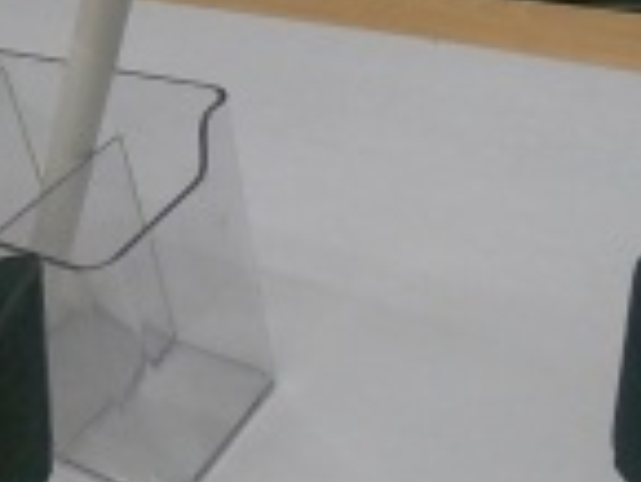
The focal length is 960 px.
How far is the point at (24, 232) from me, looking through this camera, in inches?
9.8 in
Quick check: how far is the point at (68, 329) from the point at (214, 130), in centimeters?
6.1 cm
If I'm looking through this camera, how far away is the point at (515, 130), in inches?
15.9 in
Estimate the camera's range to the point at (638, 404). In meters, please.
0.099 m
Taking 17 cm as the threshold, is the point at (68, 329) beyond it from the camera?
yes
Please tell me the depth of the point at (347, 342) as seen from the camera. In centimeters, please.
31.3 cm
